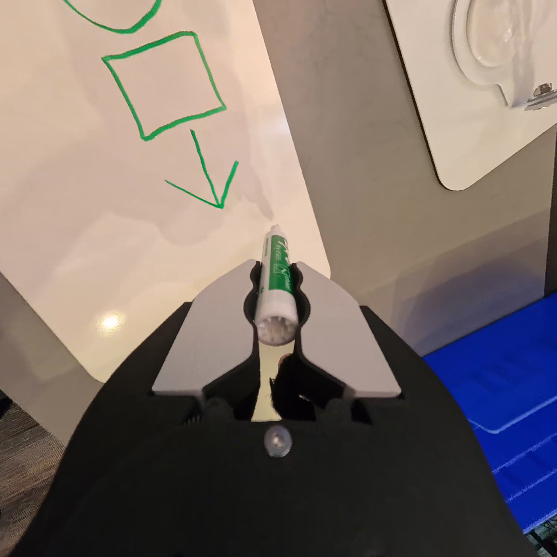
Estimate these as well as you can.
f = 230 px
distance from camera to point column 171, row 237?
18.2 cm
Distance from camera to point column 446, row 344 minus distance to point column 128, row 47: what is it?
15.4 cm
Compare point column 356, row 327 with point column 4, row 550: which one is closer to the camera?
point column 356, row 327
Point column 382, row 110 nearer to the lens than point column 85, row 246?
no
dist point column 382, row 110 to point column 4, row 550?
214.5 cm
